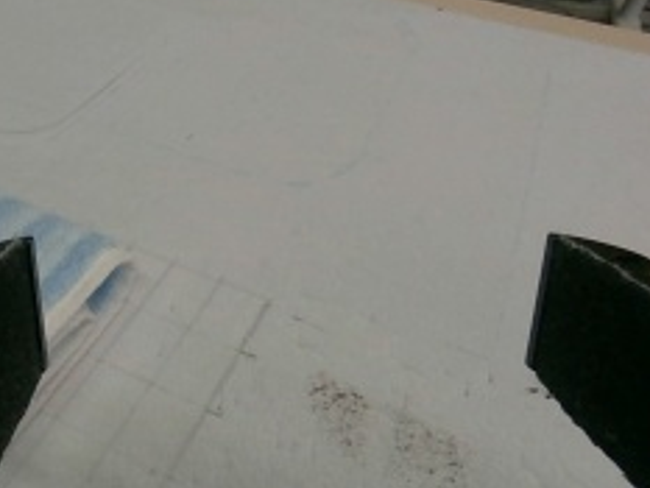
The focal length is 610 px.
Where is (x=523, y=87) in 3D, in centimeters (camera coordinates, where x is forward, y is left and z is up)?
(33.7, -10.1, 8.2)

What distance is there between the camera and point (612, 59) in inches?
14.44

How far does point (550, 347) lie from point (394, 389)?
0.333ft

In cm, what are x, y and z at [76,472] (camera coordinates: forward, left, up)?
(16.3, 7.1, -6.6)

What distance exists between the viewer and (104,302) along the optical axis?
20.5 cm

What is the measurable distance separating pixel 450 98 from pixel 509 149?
0.144 ft

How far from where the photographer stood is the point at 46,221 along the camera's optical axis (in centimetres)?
22.4

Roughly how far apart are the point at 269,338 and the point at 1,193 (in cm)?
13.0

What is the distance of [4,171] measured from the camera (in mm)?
244

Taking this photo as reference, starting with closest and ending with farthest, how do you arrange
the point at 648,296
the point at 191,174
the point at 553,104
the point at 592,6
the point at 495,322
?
the point at 648,296 → the point at 495,322 → the point at 191,174 → the point at 553,104 → the point at 592,6

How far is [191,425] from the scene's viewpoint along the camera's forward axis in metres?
0.18

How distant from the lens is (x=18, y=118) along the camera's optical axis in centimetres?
27.1

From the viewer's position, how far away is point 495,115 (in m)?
0.32

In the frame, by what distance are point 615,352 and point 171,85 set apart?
265mm

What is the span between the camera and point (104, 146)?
0.26m

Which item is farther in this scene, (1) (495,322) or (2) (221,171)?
(2) (221,171)

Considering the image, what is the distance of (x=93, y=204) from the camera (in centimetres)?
23.7

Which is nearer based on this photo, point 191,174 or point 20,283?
point 20,283

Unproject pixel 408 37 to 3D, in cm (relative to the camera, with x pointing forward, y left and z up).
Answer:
(36.3, -4.7, 11.9)

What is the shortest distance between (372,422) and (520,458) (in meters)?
0.04

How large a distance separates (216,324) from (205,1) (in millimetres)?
250

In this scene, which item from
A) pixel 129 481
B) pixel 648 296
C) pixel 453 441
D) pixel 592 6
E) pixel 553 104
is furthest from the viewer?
pixel 592 6

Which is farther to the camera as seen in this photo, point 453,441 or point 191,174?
point 191,174
